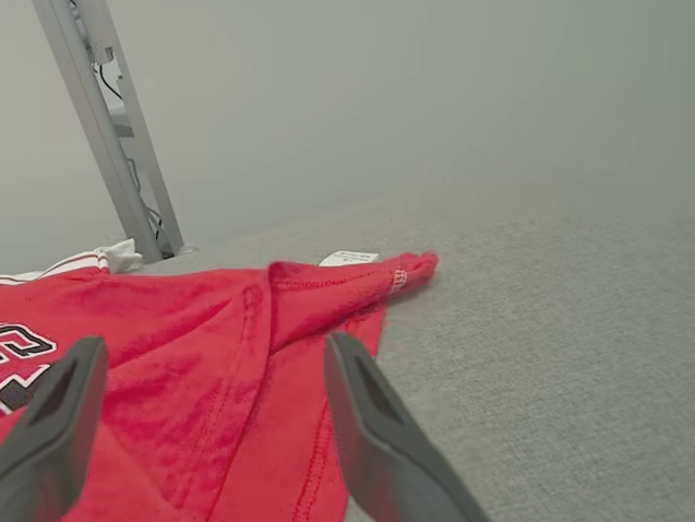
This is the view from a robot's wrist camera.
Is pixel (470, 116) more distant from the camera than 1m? No
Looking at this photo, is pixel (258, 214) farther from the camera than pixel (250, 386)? Yes
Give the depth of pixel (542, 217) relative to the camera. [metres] 0.376m from the camera.
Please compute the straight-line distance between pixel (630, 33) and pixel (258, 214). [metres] Close to 0.496m.
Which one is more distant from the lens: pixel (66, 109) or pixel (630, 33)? Probably pixel (630, 33).
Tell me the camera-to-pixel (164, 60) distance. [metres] Approximately 0.603m.
